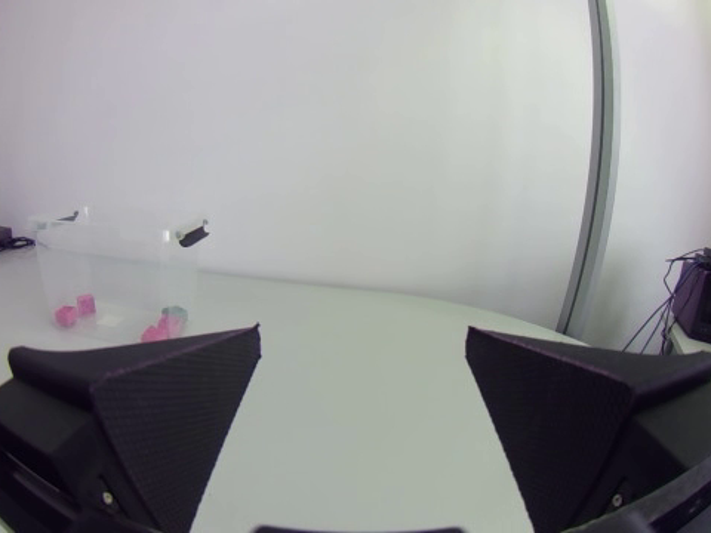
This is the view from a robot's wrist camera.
Question: Do you have the container in sight? Yes or no?
Answer: Yes

Question: Tell which is farther away: point (652, 277) or point (523, 361).
Answer: point (652, 277)

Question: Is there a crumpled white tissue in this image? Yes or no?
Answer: No

